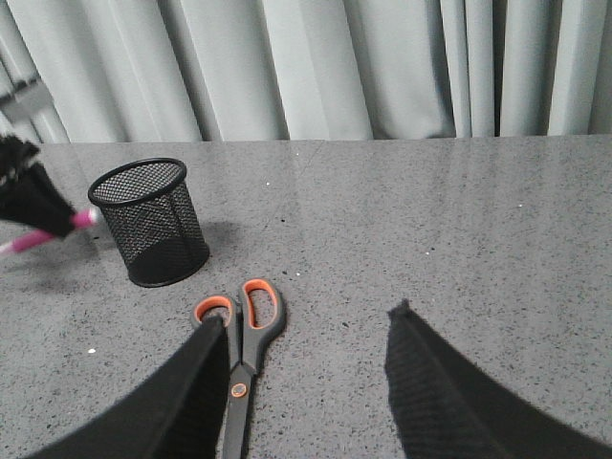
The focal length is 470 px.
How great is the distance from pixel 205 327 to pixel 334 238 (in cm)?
37.3

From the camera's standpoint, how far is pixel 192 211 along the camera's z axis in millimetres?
462

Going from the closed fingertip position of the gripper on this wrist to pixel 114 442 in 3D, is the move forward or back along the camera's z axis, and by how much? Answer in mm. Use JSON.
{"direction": "back", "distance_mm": 52}

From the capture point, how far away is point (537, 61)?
570 mm

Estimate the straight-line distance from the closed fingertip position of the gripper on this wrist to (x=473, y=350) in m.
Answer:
0.247

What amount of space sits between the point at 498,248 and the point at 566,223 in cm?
7.2

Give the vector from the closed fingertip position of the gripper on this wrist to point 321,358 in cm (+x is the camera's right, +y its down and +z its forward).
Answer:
(0.8, 7.0, 22.7)

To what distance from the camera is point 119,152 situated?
783 mm

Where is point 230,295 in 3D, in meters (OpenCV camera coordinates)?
(-0.071, 0.068, 0.424)

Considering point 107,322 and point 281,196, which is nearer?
point 107,322

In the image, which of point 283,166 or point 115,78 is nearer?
point 283,166

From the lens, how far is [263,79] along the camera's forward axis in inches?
27.14

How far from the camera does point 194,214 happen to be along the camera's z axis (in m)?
0.464

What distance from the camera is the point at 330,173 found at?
1.961 ft

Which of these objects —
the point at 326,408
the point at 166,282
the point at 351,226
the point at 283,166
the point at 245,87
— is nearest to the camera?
the point at 326,408

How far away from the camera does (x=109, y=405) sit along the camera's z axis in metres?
0.338

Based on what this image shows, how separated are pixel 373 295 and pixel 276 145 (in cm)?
36.9

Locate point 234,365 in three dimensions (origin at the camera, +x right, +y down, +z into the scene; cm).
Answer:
(-5.5, 10.7, 34.3)

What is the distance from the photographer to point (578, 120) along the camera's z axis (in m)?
0.596

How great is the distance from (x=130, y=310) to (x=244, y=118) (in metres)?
0.378

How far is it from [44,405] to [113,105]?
1.910 ft

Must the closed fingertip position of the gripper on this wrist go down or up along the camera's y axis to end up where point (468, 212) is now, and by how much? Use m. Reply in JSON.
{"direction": "up", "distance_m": 0.039}

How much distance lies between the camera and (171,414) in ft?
0.237

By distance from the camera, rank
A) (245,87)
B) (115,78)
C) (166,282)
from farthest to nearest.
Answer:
(115,78) > (245,87) > (166,282)

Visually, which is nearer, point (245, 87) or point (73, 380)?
point (73, 380)

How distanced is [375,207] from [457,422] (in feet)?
1.467

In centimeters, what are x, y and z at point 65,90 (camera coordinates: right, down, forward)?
(-41.2, -21.8, 79.6)
